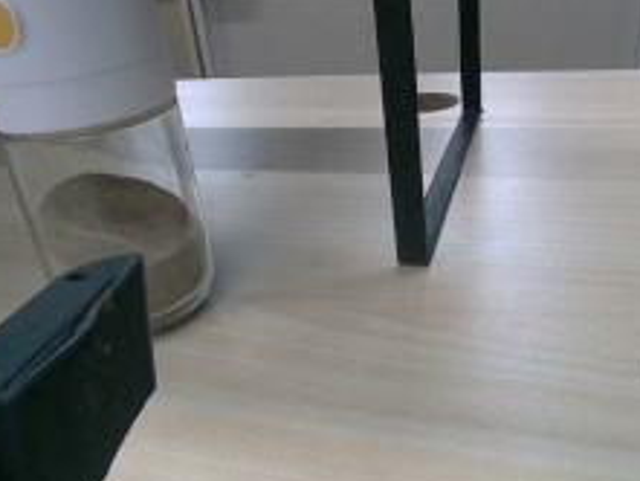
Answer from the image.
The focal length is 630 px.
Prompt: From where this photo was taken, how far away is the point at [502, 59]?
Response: 151.5 centimeters

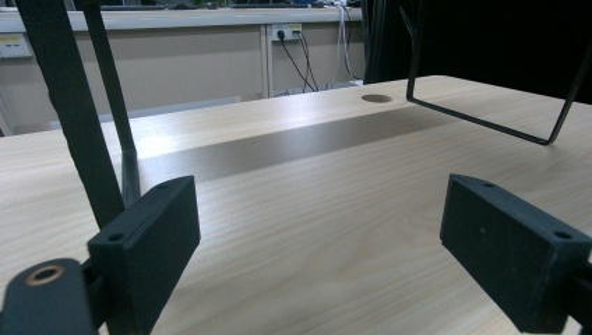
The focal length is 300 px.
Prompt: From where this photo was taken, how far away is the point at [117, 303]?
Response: 6.6 centimeters

